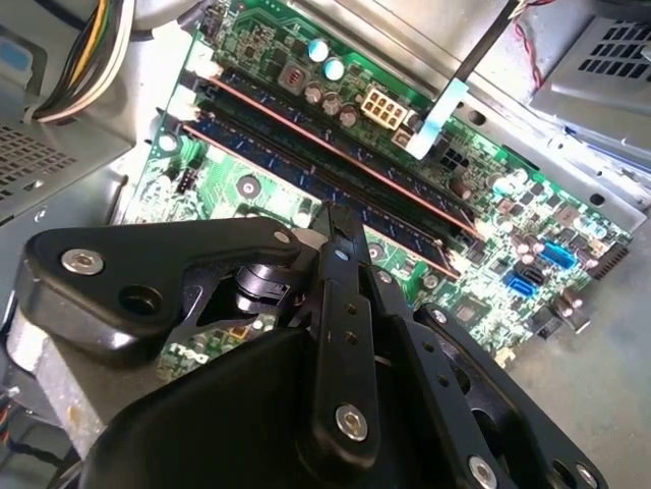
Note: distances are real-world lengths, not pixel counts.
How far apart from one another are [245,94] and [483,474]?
14.6 centimetres

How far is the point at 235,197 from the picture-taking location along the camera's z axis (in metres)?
0.206

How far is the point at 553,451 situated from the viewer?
0.267 feet

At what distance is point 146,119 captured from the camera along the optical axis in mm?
197

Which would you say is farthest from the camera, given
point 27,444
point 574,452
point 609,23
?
point 27,444

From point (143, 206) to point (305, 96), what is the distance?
103 mm

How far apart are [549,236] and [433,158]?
8.2 centimetres

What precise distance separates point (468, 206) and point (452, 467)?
163 mm

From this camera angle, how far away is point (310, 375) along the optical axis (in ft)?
0.233

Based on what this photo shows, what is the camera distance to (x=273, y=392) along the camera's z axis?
6.9 centimetres

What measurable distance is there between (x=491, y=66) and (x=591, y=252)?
11.5 centimetres

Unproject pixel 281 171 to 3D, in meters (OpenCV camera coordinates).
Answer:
(-0.018, -0.030, 0.170)

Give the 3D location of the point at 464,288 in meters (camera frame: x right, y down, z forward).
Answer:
(0.081, 0.026, 0.234)

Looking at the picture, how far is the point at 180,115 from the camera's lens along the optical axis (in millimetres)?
171

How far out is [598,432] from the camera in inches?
7.60

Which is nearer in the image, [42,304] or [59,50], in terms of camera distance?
[42,304]

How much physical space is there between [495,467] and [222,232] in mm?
74

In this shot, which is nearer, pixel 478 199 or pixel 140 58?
pixel 140 58

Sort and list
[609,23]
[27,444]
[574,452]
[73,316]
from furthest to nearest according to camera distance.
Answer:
[27,444]
[609,23]
[574,452]
[73,316]

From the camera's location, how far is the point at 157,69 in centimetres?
18.6

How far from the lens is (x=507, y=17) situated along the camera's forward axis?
15.8 cm

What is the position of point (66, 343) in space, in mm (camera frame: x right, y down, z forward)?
(-42, 16, 65)

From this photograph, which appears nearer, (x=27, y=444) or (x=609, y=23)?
(x=609, y=23)
